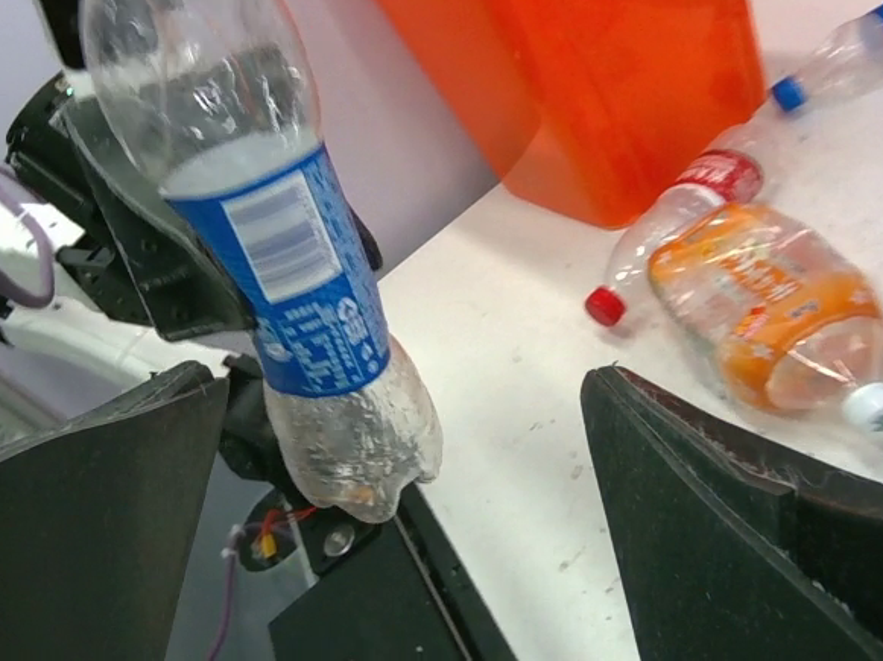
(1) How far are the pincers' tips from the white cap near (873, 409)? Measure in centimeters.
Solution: 33.0
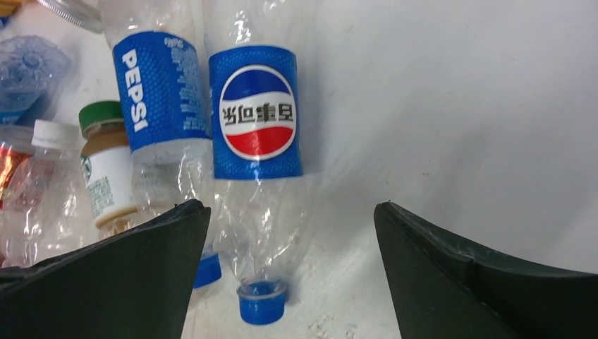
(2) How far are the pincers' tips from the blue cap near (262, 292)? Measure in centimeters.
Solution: 8.1
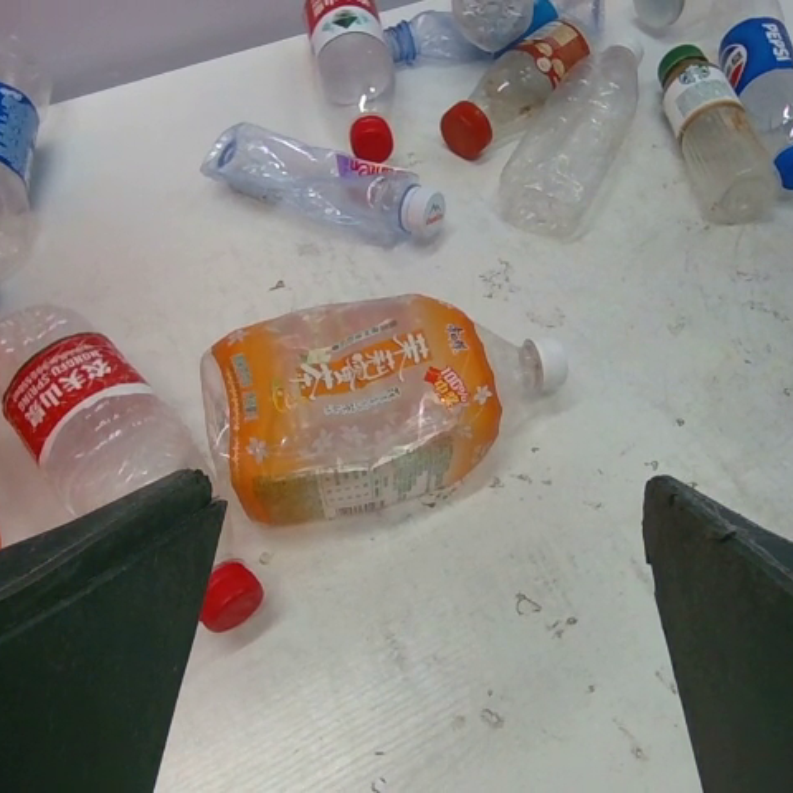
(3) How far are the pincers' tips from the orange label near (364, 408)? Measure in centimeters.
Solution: 22.3
